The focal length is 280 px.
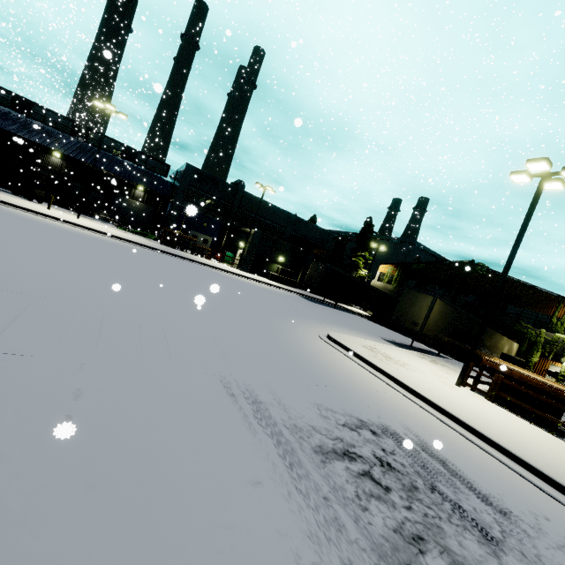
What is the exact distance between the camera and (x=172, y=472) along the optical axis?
10.8 ft

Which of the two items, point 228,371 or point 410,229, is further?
point 410,229

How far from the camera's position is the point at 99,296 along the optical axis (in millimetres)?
8258

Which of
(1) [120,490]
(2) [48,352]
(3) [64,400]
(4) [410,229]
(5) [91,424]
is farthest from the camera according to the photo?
(4) [410,229]

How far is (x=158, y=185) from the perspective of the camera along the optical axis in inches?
1457

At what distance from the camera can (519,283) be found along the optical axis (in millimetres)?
27688

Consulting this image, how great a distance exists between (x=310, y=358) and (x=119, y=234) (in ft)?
72.4

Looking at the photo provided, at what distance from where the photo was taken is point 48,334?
17.2 ft

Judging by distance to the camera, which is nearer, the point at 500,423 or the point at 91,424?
the point at 91,424

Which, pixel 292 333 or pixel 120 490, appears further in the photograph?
pixel 292 333

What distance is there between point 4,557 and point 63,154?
3860cm

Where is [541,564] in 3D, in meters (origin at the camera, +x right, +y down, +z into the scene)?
(3.64, 3.96, 3.97)

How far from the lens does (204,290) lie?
14906 millimetres

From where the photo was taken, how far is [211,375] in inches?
234

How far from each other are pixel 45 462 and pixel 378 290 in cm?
3323

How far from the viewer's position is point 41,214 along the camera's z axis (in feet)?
65.4

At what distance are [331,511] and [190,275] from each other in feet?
52.3

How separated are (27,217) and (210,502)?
2173 centimetres

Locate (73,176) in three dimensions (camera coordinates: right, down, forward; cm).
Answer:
(-2642, -1346, 3575)

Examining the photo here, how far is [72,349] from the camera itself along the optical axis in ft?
16.6

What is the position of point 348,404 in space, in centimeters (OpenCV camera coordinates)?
(163, 303, 700)

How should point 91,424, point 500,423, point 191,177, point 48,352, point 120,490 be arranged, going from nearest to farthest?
point 120,490
point 91,424
point 48,352
point 500,423
point 191,177

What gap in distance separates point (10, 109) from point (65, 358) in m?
45.9
